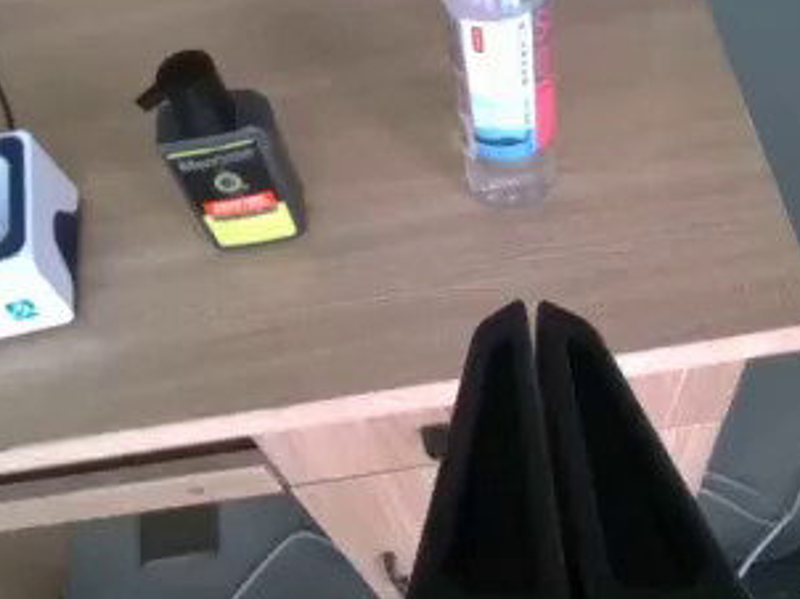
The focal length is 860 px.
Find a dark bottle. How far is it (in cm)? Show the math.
Position in the image: (226, 163)
Opposite edges: (177, 52), (268, 243)
Span in the image = sqrt((268 - 177)^2 + (243 - 52)^2) = 212 px
Real span ≈ 12.9 cm
Distance from the camera = focal length * real span / span in the image = 860 * 12.9 / 212 = 52.3 cm
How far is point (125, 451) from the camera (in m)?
0.513
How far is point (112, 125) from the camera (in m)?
0.623
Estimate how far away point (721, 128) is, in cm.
56.0
